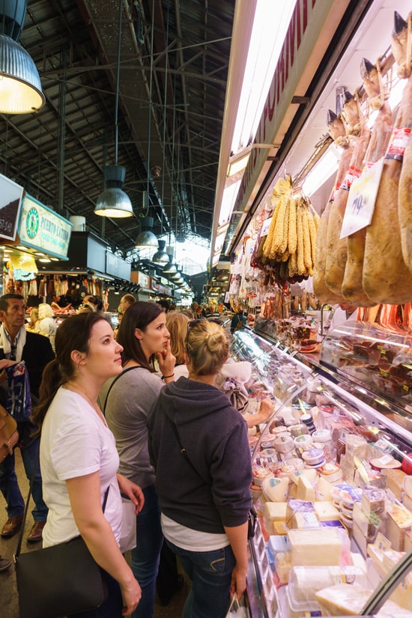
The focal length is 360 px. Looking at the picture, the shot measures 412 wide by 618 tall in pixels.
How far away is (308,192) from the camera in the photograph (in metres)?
3.13

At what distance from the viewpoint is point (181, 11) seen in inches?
262

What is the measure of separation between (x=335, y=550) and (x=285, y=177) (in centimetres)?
242

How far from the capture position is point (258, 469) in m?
2.15

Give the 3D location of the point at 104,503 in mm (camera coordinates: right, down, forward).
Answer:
(-451, 866, 1622)

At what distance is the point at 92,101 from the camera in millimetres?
10508

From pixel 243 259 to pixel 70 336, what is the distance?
2720 millimetres

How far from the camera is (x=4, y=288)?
24.8 ft

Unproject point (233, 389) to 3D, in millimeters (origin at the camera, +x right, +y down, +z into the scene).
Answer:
(191, 564, 2545)

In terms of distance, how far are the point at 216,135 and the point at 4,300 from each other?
10.1 metres

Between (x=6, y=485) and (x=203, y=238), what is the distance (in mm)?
31933

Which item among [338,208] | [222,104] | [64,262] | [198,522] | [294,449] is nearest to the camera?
[338,208]

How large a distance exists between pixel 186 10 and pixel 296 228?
6.64m

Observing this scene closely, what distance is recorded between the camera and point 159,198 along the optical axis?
1462 centimetres

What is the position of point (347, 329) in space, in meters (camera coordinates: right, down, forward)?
(0.89, 0.13, 2.29)

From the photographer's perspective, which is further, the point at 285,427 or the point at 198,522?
the point at 285,427

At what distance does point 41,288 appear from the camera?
8453 mm

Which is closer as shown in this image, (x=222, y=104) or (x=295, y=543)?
(x=295, y=543)

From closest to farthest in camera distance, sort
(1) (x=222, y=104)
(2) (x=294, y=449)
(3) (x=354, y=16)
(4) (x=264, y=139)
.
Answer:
(3) (x=354, y=16) < (2) (x=294, y=449) < (4) (x=264, y=139) < (1) (x=222, y=104)

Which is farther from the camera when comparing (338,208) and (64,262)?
(64,262)

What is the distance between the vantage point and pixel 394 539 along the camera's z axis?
1.30 meters

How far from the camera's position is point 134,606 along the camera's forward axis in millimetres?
1612

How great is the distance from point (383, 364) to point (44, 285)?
814 centimetres
